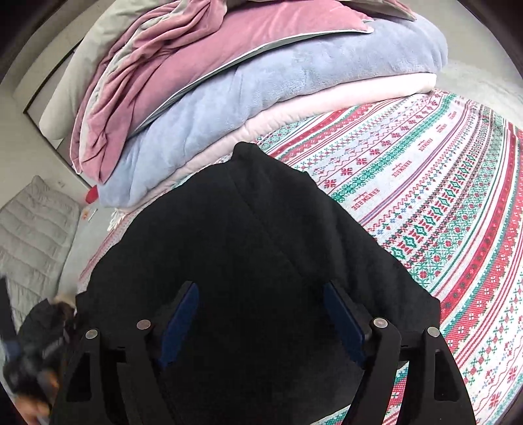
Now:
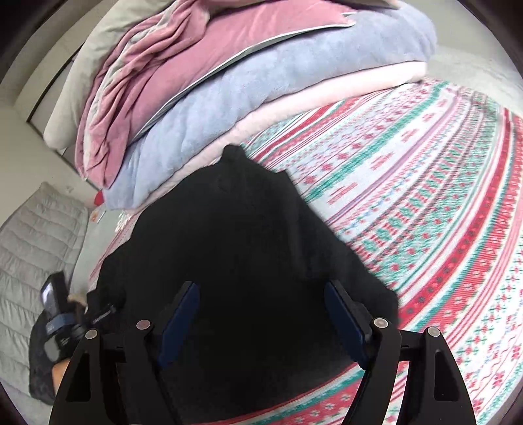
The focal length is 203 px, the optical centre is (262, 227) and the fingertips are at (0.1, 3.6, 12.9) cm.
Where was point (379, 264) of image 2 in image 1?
[409, 271]
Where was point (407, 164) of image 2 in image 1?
[426, 172]
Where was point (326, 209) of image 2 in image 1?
[352, 214]
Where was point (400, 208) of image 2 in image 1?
[424, 216]
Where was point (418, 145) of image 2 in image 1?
[435, 154]
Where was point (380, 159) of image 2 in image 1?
[400, 166]
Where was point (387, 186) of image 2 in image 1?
[410, 193]
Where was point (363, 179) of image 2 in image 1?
[385, 186]
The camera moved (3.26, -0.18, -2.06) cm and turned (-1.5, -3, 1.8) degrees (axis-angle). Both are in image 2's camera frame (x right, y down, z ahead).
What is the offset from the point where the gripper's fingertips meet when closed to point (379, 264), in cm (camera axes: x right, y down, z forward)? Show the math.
In image 1: (409, 271)
Lens distortion: too large to triangulate
Depth: about 15.3 cm
Right of the camera: about 10.2 cm
Down from the camera: about 3.2 cm
Offset = (right, down, depth) - fingertips = (10.2, 3.2, 15.3) - (0.1, 3.6, 12.9) = (10.1, -0.4, 2.4) cm
Between the fingers? no
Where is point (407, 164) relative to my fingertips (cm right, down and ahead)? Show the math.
In image 1: (426, 172)
Lens distortion: too large to triangulate
Depth: about 18.8 cm
Right of the camera: about 17.2 cm
Down from the camera: about -7.5 cm
Offset = (right, down, depth) - fingertips = (17.2, -7.5, 18.8) - (0.1, 3.6, 12.9) = (17.1, -11.1, 5.9) cm
Between the fingers? no
